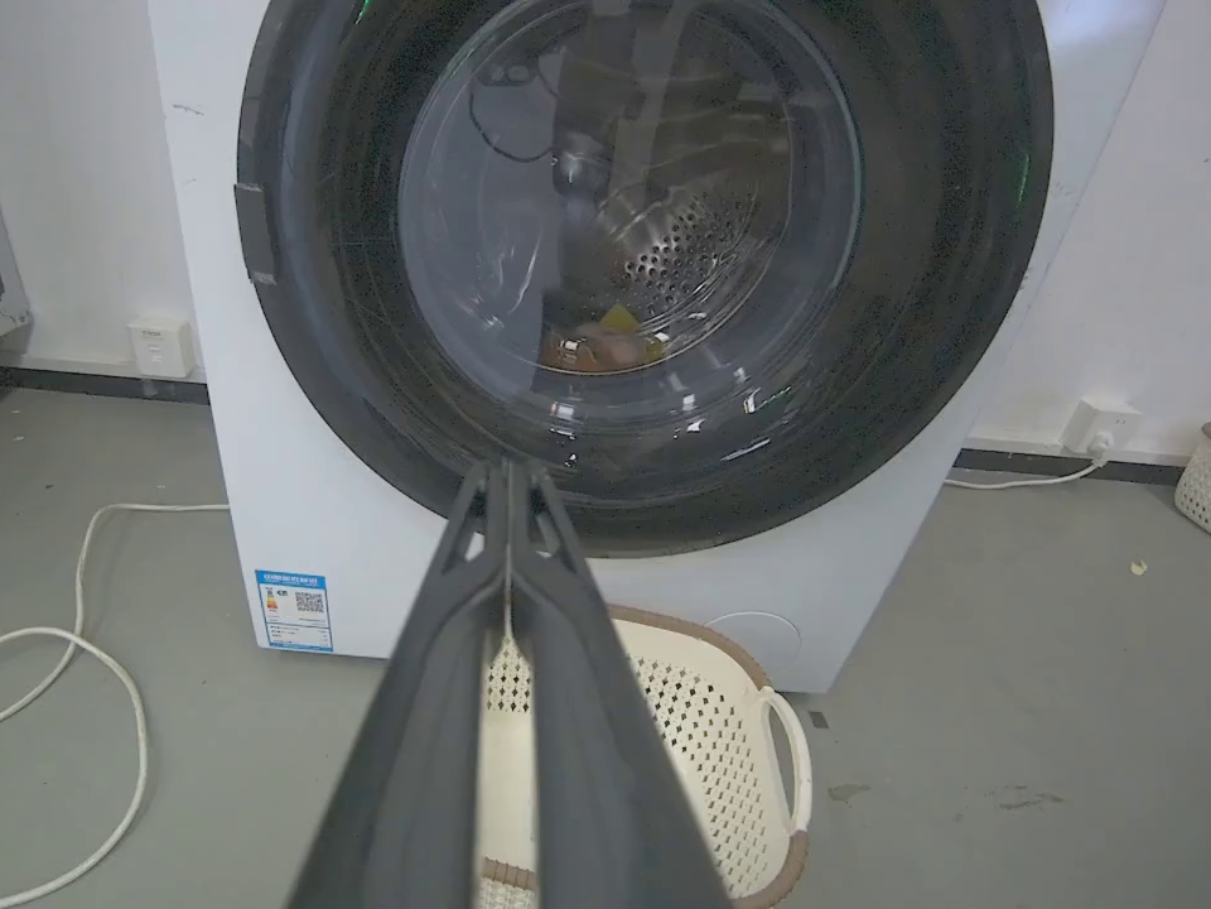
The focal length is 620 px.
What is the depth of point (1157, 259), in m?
0.92
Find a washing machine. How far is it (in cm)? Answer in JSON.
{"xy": [628, 241], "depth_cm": 45.4}
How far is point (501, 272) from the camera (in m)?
0.47
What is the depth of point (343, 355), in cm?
43.5
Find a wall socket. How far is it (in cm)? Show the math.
Position in the image: (1105, 421)
Opposite edges: (1086, 456), (1115, 401)
Apparent span = sqrt((1115 - 1086)**2 + (456 - 401)**2) = 62 px
Physical span ~ 10.5 cm
Depth = focal length * physical span / apparent span = 620 * 10.5 / 62 = 105.0 cm
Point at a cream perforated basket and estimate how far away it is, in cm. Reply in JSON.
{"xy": [707, 689], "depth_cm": 56.8}
